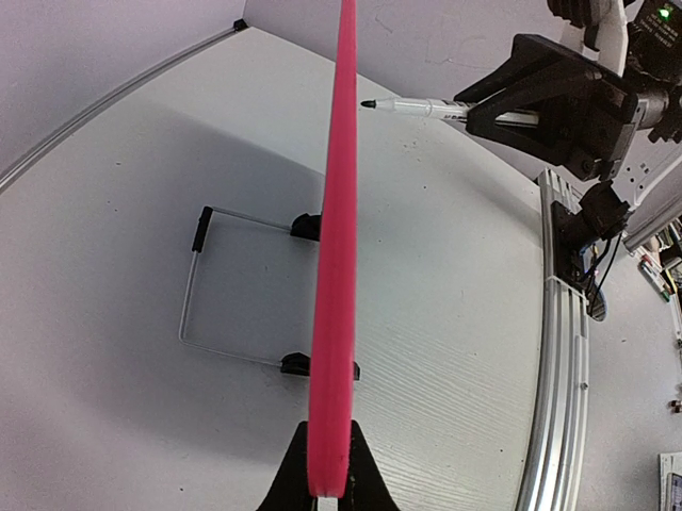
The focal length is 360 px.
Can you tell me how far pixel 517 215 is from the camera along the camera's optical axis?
583 mm

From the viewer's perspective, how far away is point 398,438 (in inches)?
12.56

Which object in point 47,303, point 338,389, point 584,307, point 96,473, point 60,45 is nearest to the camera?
point 338,389

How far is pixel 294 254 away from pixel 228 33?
56.2cm

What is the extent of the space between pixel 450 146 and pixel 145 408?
0.618 m

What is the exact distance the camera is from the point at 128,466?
9.12 inches

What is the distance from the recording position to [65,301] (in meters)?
0.283

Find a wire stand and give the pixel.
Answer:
[199, 235]

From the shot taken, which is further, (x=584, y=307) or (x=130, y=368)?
(x=584, y=307)

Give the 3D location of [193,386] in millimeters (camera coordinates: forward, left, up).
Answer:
(288, 122, -122)

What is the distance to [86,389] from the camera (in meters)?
0.252

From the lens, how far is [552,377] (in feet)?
1.330

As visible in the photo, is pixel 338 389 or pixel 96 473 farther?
pixel 96 473

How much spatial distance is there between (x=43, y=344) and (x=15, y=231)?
14.1 centimetres

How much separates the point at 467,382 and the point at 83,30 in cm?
66.6

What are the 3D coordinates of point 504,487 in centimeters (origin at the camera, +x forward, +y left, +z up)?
(31.5, -19.4, -26.7)

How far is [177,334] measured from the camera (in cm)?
30.9

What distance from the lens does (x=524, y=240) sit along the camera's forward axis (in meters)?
0.555
